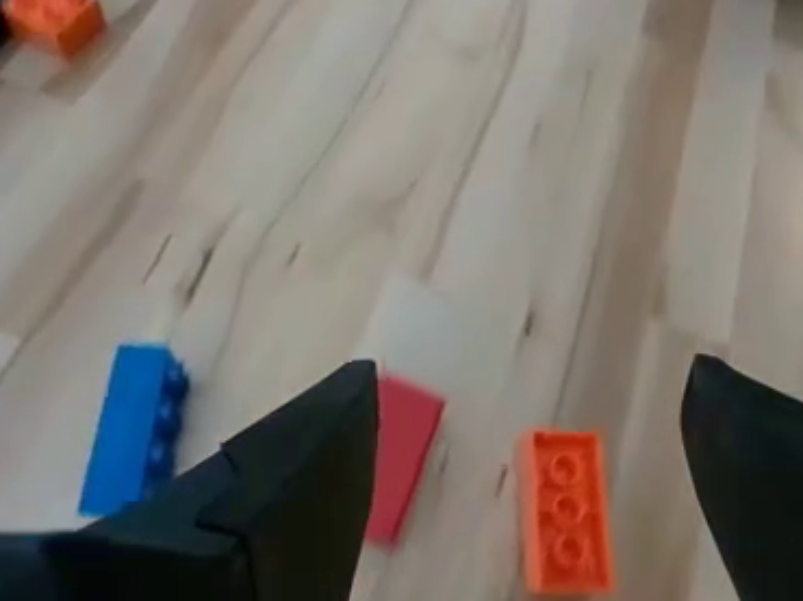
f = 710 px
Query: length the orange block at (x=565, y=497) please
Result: 0.064 m or so.
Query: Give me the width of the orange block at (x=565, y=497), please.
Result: roughly 0.036 m
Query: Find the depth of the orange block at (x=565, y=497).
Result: I'd estimate 0.292 m.
